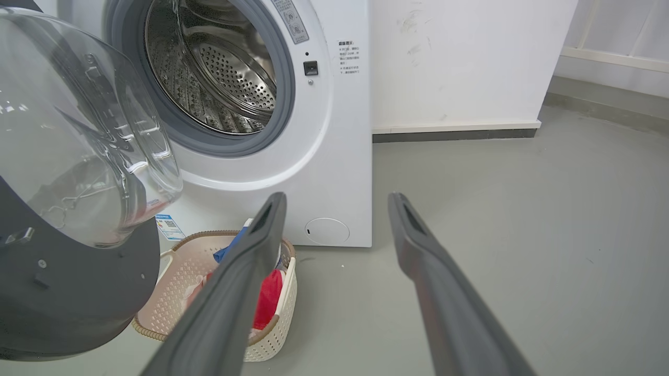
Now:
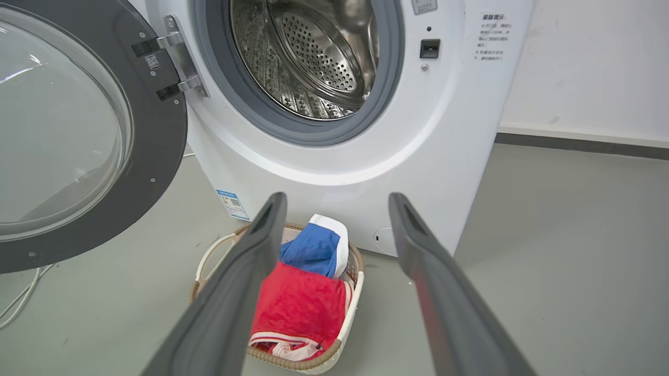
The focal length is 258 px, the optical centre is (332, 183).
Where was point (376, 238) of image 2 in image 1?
[307, 231]
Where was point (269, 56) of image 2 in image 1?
[190, 83]
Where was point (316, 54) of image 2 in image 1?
[236, 79]
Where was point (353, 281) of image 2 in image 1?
[286, 267]
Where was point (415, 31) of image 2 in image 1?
[298, 56]
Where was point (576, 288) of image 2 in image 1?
[471, 244]
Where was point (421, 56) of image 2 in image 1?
[306, 74]
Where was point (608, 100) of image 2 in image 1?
[478, 98]
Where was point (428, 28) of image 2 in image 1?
[306, 53]
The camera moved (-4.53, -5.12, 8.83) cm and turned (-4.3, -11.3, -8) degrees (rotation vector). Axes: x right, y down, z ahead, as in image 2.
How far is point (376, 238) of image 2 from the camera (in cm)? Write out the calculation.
Same point in image 1: (307, 231)
Lens distortion: small
Corrected for the turn = (307, 231) rotated by (4.3, 11.3, 8) degrees = (353, 211)
Disparity in y = 211 - 238 = -27 px
Pixels from centre = 211 - 183 = 28 px
Depth = (focal length * move down - pixels from centre * move ahead) / disparity = (258 * (-5.12) - 28 * 8.83) / (-27) = (-1320.96 - 247.24) / (-27) = -1568.2 / (-27) = 58.1 cm
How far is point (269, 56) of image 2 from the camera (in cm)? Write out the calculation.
Same point in image 1: (190, 83)
Lens distortion: small
Corrected for the turn = (190, 83) rotated by (4.3, 11.3, 8) degrees = (262, 54)
Disparity in x = 262 - 269 = -7 px, too small to triangulate
Estimated depth ≈ 73.6 cm
